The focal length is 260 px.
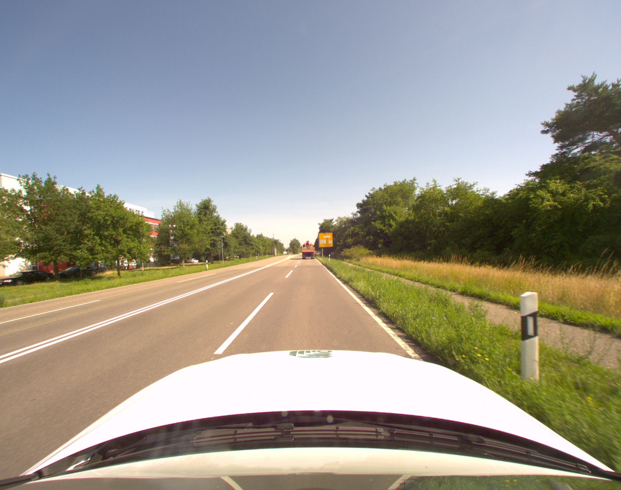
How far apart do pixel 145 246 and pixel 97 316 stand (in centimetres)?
2644

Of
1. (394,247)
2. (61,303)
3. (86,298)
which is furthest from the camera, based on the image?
(394,247)

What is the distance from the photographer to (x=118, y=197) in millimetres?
27863

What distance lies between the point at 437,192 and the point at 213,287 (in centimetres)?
2857

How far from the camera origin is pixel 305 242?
58465 mm

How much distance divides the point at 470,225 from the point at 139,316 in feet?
97.0

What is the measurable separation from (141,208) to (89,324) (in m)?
78.5

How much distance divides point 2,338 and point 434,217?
33875mm

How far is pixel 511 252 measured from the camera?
906 inches

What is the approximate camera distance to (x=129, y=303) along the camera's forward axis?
8.51 meters

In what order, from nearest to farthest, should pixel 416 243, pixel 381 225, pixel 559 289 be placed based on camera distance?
1. pixel 559 289
2. pixel 416 243
3. pixel 381 225

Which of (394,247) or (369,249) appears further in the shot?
(369,249)

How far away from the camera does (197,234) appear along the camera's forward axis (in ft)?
145

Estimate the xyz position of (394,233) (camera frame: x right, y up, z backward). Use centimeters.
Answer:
(1193, 153, -3789)

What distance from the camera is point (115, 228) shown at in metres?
26.6

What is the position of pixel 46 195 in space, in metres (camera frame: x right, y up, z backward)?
(-25.17, 4.64, -24.84)

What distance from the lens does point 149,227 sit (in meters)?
28.5

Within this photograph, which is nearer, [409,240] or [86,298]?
[86,298]

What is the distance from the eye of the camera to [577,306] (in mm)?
6279

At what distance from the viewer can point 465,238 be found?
90.6 feet

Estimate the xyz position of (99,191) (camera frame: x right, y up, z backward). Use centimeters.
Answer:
(-2153, 540, -2665)

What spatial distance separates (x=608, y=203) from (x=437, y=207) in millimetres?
14791

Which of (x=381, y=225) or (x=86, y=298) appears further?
(x=381, y=225)
